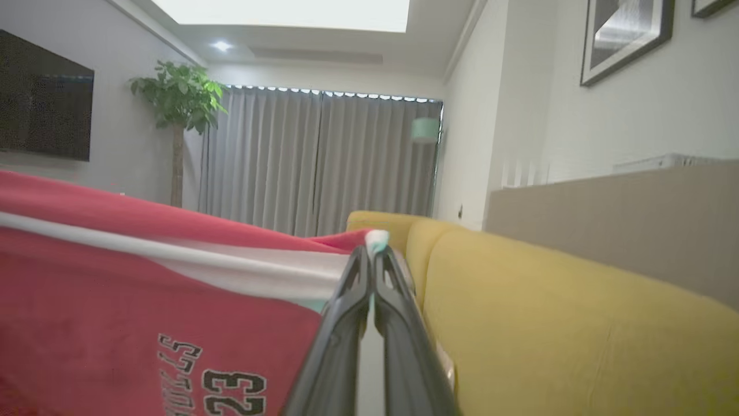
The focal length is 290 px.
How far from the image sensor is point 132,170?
2652 millimetres

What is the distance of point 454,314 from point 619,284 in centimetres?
49.3

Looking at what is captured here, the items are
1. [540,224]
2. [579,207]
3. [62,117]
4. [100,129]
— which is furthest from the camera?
[100,129]

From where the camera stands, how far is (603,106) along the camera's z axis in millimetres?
1124

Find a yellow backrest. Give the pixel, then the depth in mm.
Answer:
(548, 312), 416 mm

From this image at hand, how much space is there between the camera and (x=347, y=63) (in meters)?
3.316

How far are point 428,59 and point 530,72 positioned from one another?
183.9 cm

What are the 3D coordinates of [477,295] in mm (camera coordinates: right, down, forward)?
(256, 154, 680)

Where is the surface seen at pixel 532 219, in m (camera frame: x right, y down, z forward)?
(0.622, -0.044, 1.085)

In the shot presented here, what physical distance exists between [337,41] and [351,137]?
102.1 cm

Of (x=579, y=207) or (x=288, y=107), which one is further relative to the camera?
(x=288, y=107)

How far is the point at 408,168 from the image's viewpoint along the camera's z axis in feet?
11.595

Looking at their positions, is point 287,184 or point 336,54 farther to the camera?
point 287,184

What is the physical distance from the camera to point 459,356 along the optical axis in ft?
2.378

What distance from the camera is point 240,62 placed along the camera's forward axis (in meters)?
3.476

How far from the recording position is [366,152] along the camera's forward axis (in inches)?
139.52

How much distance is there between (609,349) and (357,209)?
3.328m

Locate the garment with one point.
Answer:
(116, 289)

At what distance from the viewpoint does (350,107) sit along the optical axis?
3.510 m
